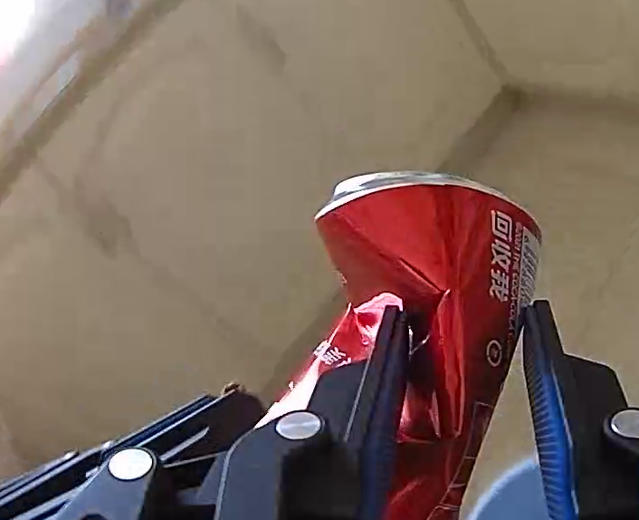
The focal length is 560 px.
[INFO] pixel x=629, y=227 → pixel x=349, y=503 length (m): 1.010
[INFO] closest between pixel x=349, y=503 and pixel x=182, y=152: pixel x=349, y=503
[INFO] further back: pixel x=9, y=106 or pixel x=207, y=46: pixel x=9, y=106
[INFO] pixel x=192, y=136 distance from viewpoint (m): 0.979
